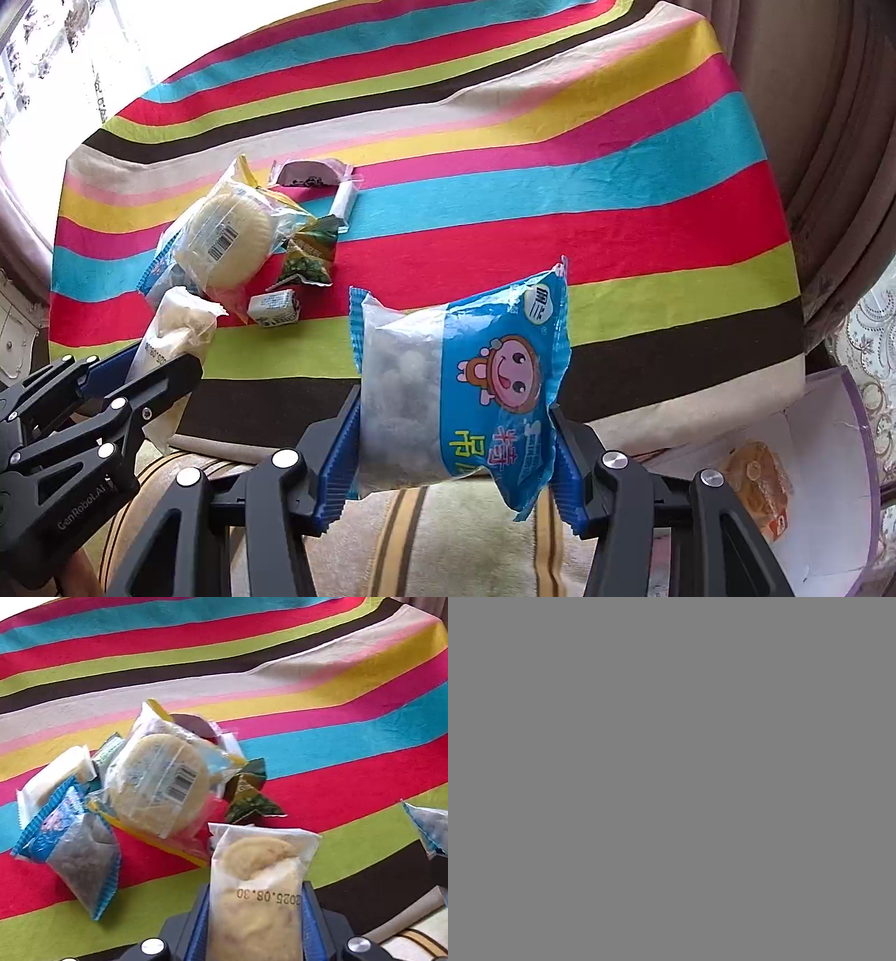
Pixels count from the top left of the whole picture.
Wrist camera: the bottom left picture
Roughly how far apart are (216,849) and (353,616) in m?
0.534

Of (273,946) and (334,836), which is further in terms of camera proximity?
(334,836)

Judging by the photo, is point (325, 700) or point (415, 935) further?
point (325, 700)

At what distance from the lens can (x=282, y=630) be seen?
1.603ft

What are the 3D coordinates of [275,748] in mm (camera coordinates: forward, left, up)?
(307, -54, 33)

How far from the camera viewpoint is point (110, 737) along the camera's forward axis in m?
0.281

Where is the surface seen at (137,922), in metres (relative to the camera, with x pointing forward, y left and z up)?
(0.175, 0.062, -0.094)

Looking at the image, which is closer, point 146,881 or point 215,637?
point 146,881

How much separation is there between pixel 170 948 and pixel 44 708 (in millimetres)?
408

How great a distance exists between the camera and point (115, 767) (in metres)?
0.176

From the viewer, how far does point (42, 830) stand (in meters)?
0.178

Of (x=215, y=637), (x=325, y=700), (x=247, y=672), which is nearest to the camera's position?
(x=325, y=700)

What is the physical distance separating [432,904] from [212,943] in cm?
18.9

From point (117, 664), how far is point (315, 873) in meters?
0.423

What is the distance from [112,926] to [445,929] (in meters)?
0.242

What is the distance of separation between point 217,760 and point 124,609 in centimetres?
45.0

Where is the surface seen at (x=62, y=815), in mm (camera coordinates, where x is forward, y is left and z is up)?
(185, 117, -22)

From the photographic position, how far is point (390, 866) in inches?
7.84

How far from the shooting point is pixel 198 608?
0.502m

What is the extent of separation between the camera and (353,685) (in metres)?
0.387

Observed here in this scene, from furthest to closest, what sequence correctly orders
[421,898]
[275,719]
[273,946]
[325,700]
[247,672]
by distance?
[247,672] > [325,700] > [275,719] > [421,898] > [273,946]

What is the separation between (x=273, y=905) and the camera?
0.100m

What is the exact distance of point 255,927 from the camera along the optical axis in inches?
3.74
